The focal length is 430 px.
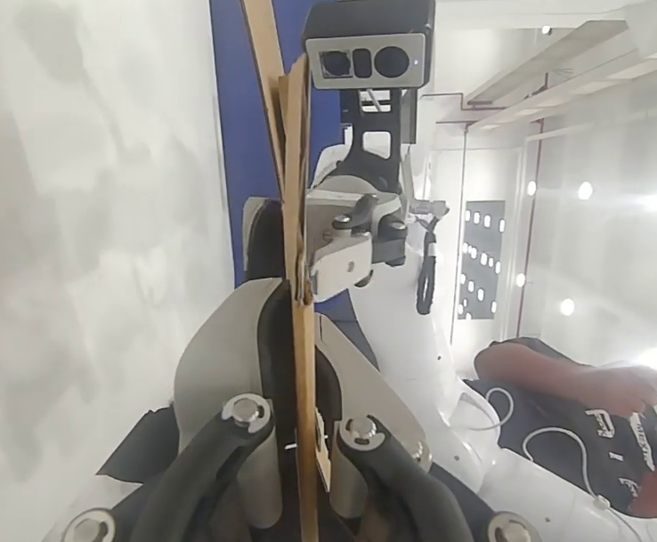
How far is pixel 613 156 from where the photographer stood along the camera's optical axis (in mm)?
6469

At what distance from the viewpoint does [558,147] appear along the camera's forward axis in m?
7.466

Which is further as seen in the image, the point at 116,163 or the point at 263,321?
the point at 116,163

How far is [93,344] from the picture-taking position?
25.2 cm

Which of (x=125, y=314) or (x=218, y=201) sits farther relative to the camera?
(x=218, y=201)

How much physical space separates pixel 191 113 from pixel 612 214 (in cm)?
738.2

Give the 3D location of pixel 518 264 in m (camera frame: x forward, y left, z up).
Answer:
(8.008, -3.467, 0.102)

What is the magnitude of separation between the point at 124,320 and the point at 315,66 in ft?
0.676

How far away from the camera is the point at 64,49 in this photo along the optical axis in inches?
9.75

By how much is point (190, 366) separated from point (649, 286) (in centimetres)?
725.9

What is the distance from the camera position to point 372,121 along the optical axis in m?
0.282

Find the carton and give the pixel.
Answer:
[271,33]

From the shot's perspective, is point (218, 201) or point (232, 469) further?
point (218, 201)

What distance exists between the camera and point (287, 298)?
5.09 inches

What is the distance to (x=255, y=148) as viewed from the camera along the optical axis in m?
0.549

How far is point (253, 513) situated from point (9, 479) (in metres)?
0.164

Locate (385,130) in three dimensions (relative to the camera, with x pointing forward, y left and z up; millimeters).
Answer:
(283, -36, 88)

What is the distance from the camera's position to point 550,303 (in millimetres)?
7442
